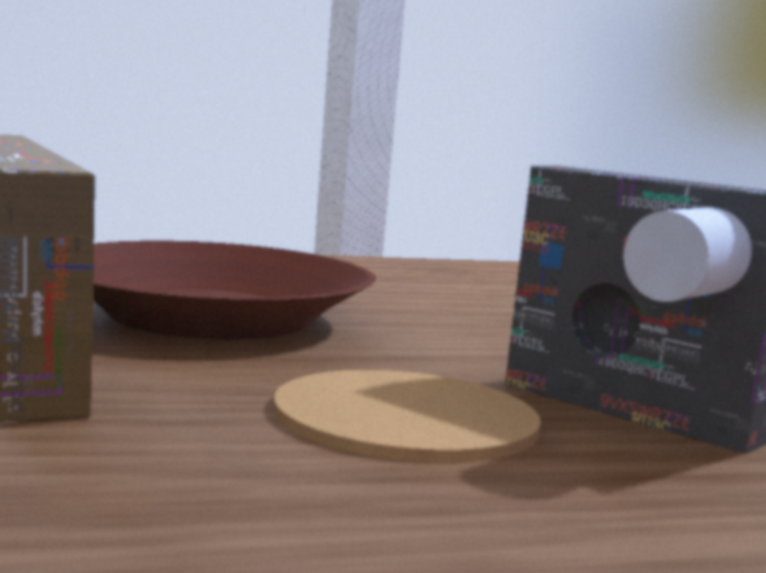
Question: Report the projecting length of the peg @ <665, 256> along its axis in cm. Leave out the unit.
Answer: 3.0

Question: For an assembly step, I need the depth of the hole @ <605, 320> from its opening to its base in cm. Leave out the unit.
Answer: 0.9

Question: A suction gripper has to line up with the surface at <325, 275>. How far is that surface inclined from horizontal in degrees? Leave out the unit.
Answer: 35

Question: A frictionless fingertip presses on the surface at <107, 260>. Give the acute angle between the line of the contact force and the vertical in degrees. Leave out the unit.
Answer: 35

